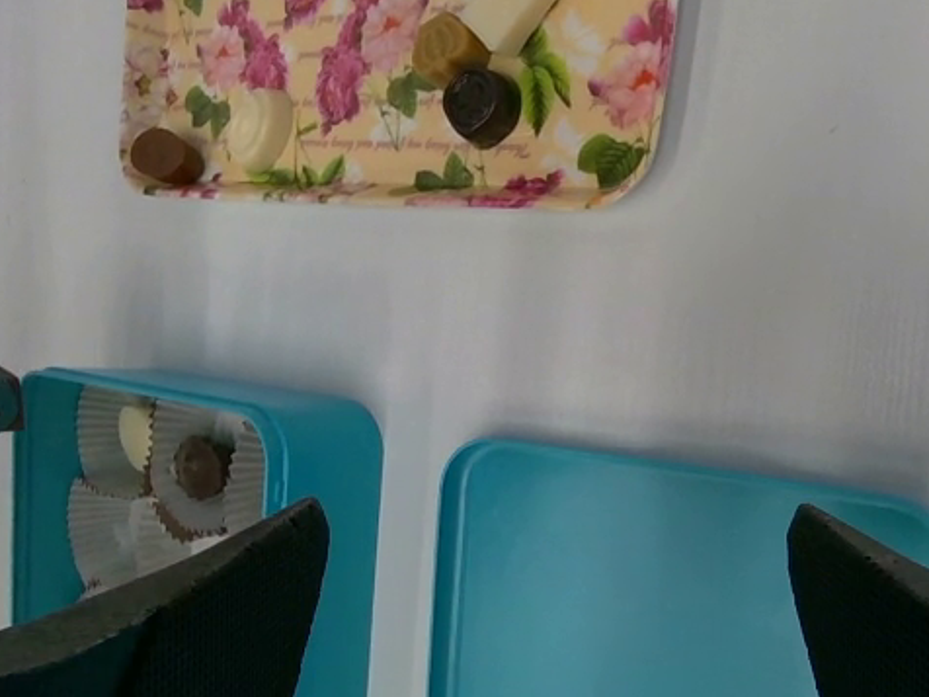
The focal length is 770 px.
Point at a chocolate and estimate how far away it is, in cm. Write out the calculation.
Position in the image: (161, 157)
Edges: (136, 142), (200, 175)
Apparent size = √((200 - 136)² + (175 - 142)²) = 72 px
Actual size ≈ 3.6 cm
Distance = focal length · actual size / apparent size = 770 · 3.6 / 72 = 38.5 cm
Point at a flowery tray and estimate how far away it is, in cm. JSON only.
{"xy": [321, 32], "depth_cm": 32.9}
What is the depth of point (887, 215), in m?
0.228
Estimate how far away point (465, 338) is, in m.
0.305
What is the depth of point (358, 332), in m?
0.333
